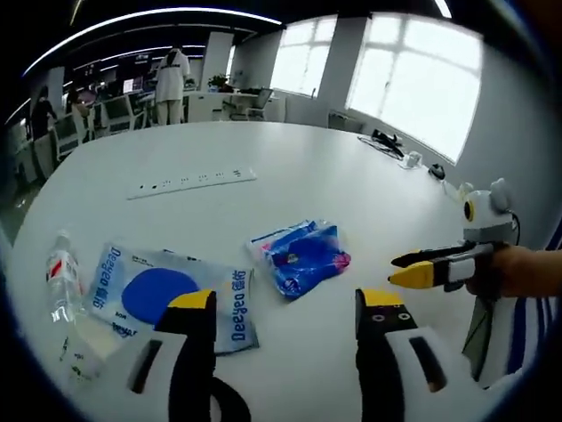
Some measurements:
The camera's distance to the blue plastic packet @ x=300, y=257 comes out to 10.1 in.
Between the round white table @ x=289, y=166 and the spot at pixel x=422, y=302, the lens is nearest to the spot at pixel x=422, y=302.
From where the picture was taken, the long white power strip @ x=192, y=182 is about 14.6 in away.
As far as I can tell, the spot at pixel x=234, y=169 is 17.5 in from the camera.
